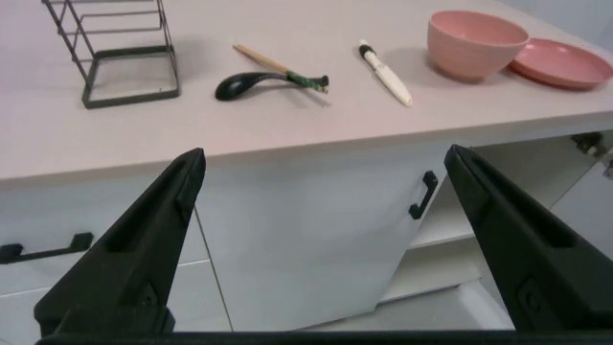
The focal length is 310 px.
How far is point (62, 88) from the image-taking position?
0.427 m

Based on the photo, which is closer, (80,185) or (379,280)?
(80,185)

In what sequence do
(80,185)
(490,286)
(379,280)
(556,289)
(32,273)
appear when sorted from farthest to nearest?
(490,286) > (379,280) > (32,273) > (80,185) > (556,289)

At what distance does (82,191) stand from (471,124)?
1.564 ft

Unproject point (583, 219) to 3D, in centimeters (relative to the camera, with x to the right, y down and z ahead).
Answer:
(60.1, 9.5, 66.8)

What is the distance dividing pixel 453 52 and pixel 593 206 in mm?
490

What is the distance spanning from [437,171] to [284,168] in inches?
9.63

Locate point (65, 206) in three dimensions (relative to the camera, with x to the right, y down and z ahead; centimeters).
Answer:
(-27.5, 3.5, 35.8)

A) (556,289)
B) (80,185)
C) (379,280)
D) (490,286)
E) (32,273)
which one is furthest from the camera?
(490,286)

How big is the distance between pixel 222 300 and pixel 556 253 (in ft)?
2.045

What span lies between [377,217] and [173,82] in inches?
14.92

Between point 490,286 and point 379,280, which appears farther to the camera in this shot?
point 490,286

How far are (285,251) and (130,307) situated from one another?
477mm

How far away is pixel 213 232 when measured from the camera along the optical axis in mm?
451

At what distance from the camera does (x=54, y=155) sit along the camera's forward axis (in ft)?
1.083

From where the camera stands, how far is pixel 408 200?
0.520 metres

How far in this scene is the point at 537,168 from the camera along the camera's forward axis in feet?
2.428

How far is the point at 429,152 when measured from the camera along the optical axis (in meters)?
0.441

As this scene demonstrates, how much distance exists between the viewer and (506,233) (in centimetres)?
9.0

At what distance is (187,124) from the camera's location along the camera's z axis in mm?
378

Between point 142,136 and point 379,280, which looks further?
point 379,280

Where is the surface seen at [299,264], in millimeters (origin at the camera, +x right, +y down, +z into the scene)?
(-10, 162, 580)

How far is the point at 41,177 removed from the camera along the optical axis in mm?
314
